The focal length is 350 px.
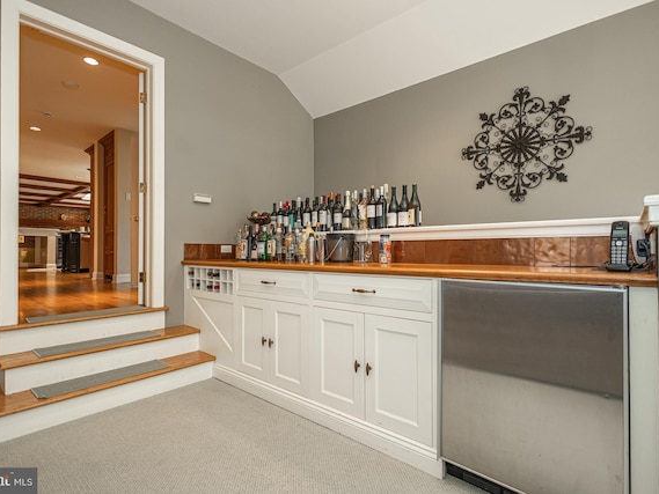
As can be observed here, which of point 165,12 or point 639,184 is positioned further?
point 165,12

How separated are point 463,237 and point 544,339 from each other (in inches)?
40.5

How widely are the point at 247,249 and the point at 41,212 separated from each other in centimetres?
1411

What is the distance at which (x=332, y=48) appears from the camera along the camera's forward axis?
3274 millimetres

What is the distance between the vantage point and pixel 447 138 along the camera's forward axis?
3.01 meters

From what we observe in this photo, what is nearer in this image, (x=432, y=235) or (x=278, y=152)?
(x=432, y=235)

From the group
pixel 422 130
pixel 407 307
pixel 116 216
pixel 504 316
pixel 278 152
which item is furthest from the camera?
pixel 116 216

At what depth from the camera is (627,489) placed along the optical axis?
109cm

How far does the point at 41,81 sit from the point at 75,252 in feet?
19.5

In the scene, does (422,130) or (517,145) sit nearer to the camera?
(517,145)

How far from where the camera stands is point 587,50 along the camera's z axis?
237cm

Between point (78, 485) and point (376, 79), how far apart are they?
3550 millimetres

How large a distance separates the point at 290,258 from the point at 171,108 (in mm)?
1624

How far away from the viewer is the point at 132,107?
15.4ft

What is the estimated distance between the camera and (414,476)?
4.95 feet

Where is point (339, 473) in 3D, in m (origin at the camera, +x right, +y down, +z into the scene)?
(0.05, 1.00, 1.53)

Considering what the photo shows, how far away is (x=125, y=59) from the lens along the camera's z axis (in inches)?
106

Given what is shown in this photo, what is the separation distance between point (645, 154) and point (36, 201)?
16657 mm

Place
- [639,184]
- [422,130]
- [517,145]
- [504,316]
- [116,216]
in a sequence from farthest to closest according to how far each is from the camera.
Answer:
[116,216] → [422,130] → [517,145] → [639,184] → [504,316]

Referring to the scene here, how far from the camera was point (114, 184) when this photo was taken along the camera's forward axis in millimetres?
5635

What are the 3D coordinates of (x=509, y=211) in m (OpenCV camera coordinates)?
(1.38, -0.28, 2.68)

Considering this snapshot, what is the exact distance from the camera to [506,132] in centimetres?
269

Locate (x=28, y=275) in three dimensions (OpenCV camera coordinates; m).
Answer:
(-6.04, 0.58, 6.94)
